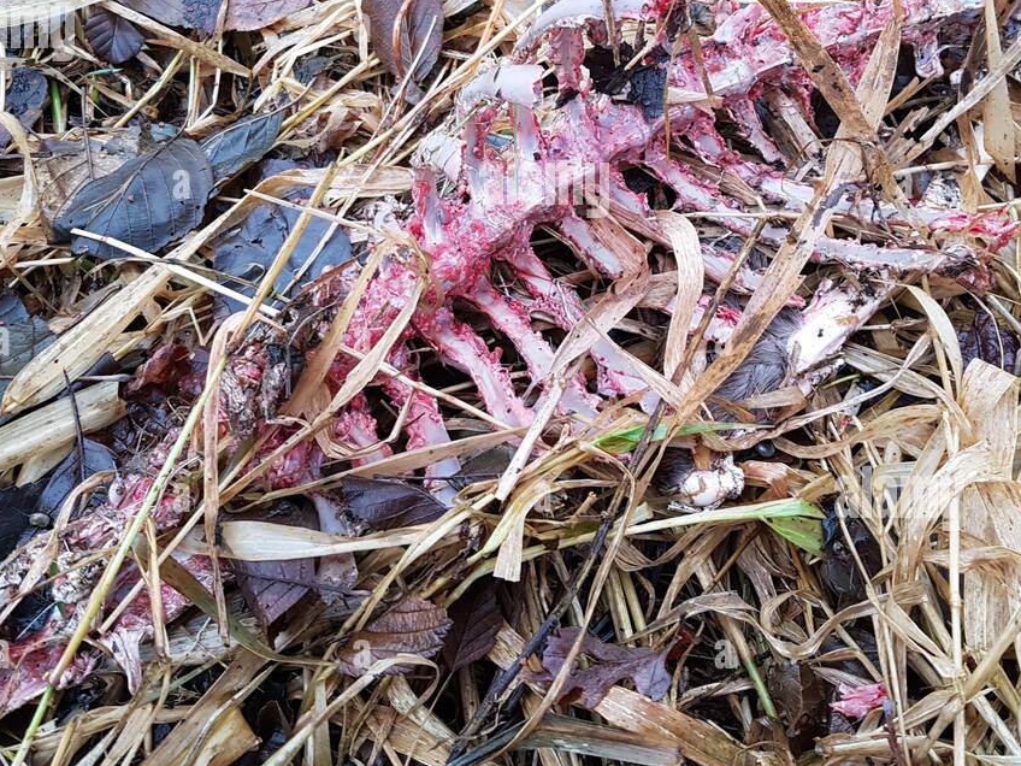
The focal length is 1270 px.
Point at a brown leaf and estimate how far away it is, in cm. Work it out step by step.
Position in the image: (601, 669)
Endpoints: (529, 671), (668, 673)
Size in pixels = sqrt((668 - 529)**2 + (673 - 671)**2) = 139 px
Physical size ~ 4.5 cm
Depth = focal length * physical size / size in pixels = 1270 * 4.5 / 139 = 41.1 cm
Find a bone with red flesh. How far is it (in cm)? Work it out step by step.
Position in the image: (570, 317)
Endpoints: (511, 247), (633, 393)
Size in pixels = sqrt((633 - 511)**2 + (393 - 247)**2) = 190 px
Physical size ~ 6.8 cm
Depth = focal length * physical size / size in pixels = 1270 * 6.8 / 190 = 45.5 cm
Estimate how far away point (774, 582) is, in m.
0.432
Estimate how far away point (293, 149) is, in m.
0.510
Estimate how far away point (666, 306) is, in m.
0.453
